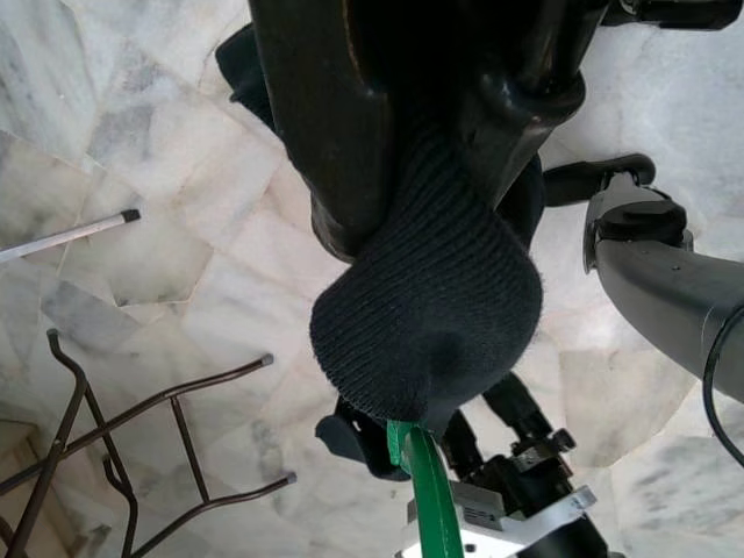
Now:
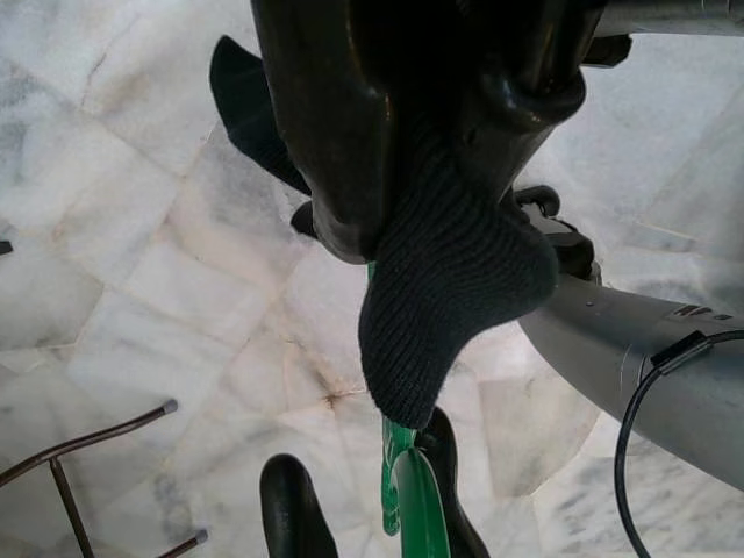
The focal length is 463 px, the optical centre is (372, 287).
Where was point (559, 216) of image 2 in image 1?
[653, 185]
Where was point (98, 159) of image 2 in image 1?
[210, 135]
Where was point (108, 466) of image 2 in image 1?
[214, 409]
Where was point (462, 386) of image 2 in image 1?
[542, 354]
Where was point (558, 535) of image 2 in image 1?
[636, 510]
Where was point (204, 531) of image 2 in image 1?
[293, 473]
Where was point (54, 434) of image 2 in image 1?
[170, 377]
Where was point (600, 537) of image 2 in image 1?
[683, 517]
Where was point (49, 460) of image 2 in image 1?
[169, 399]
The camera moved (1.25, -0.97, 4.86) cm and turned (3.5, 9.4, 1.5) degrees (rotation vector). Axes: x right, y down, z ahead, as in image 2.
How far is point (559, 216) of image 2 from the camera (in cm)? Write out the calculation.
Match in image 1: (653, 185)
Lens distortion: small
With the camera's turn undone = (653, 185) rotated by (-3.5, -9.4, -1.5) degrees = (553, 215)
Shift in x = 553 - 559 = -6 px, too small to triangulate
Estimated depth ~ 80.5 cm
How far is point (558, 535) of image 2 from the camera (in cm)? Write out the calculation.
Match in image 1: (636, 510)
Lens distortion: small
With the camera's turn undone = (636, 510) rotated by (-3.5, -9.4, -1.5) degrees = (555, 521)
Shift in y = 521 - 535 = -14 px
Pixels from centre = 521 - 287 = 234 px
Depth = (focal length * move down - pixels from centre * move ahead) / shift = (463 * (-0.97) - 234 * 4.86) / (-14) = (-449.11 - 1137.24) / (-14) = -1586.35 / (-14) = 113.3 cm
